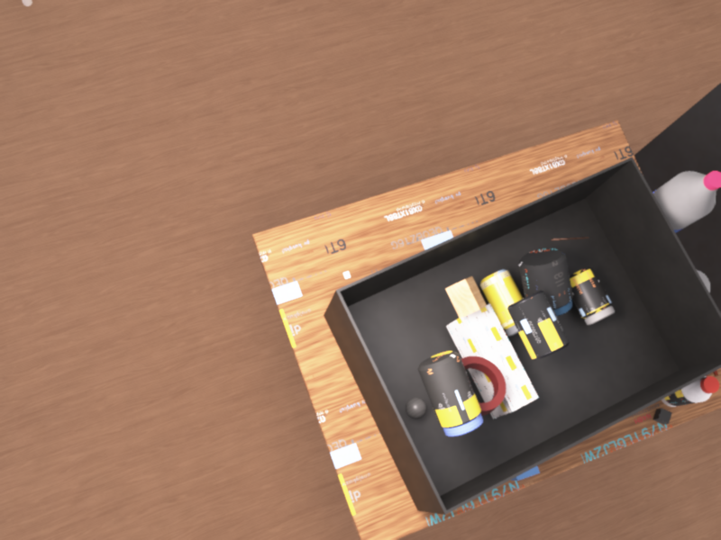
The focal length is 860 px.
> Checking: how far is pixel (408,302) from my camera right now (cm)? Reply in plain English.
Somewhere near 165 cm.
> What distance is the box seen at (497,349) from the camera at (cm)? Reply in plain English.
Approximately 158 cm.
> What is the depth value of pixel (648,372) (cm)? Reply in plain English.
That's 169 cm.
